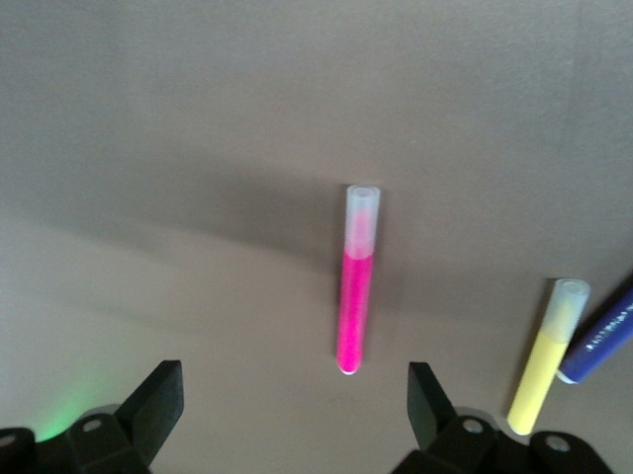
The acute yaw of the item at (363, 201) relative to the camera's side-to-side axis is 90 degrees.
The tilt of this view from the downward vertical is 34 degrees.
